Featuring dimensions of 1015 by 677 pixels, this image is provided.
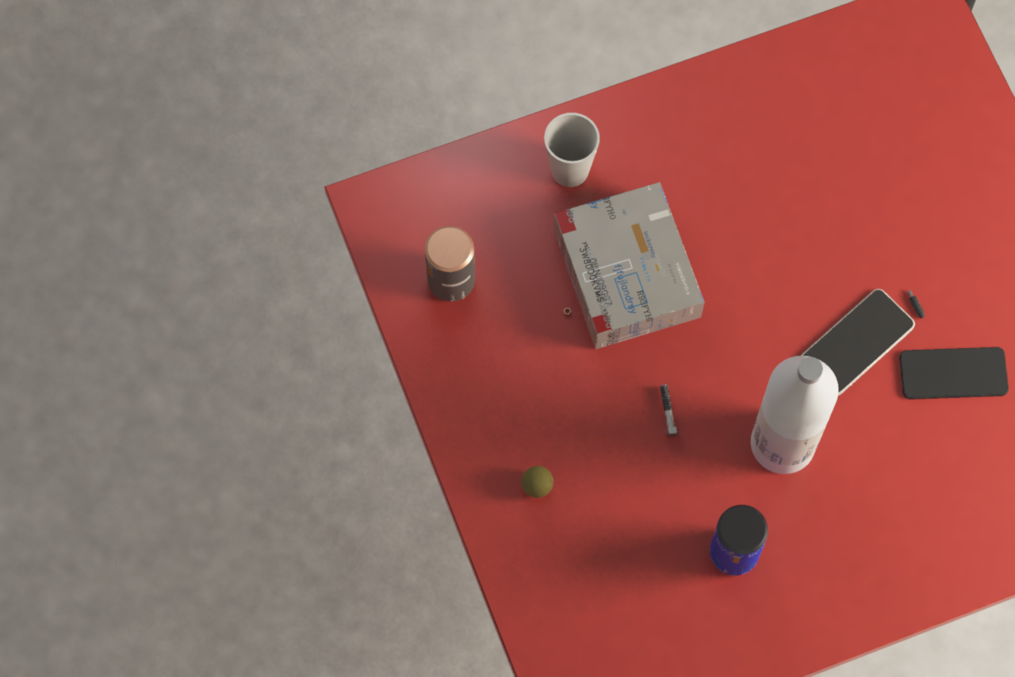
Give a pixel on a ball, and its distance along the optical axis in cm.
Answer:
(537, 481), 316.0 cm

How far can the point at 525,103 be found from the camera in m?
4.377

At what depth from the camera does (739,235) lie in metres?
3.324

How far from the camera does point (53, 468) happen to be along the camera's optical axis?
4.142m

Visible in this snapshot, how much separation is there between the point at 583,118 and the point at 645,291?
255mm

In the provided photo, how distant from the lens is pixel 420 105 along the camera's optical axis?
4.376 metres

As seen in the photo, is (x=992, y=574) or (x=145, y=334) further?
(x=145, y=334)

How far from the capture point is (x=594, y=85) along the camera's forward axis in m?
4.389

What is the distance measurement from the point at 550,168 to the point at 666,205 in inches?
7.03

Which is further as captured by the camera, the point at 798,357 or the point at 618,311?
the point at 618,311

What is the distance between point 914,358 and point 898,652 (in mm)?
935

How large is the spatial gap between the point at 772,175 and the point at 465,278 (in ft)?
1.552

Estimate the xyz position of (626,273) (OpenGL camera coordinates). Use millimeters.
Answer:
(162, 88, -3239)

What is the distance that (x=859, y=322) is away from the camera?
327.2cm

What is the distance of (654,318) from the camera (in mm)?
3222

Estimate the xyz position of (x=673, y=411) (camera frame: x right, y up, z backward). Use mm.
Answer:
(226, -99, -3238)

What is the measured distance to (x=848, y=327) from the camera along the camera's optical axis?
327.0cm

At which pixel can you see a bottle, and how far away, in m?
(794,414), 2.983 m

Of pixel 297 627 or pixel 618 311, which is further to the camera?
pixel 297 627
